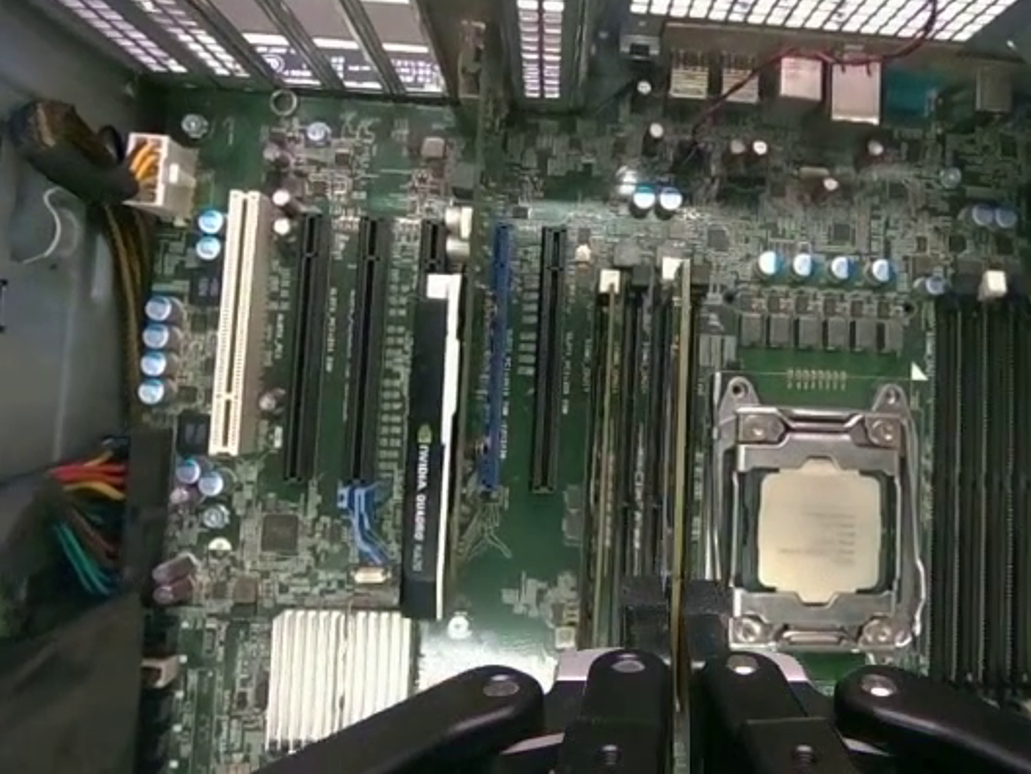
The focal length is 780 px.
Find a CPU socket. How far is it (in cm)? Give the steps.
Pixel: (813, 525)
Edge pixels: (815, 408), (815, 650)
Apparent span = 650 - 408 = 242 px
Physical span: about 8.4 cm
Depth = focal length * physical span / apparent span = 780 * 8.4 / 242 = 27.1 cm
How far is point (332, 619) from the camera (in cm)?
25.0
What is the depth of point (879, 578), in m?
0.271
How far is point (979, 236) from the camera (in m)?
0.287
